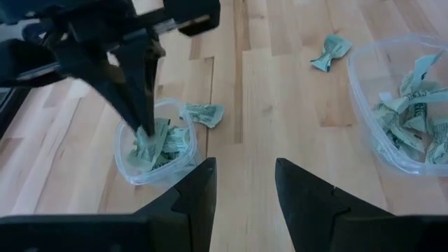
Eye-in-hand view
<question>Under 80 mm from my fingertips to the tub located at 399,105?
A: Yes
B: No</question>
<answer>B</answer>
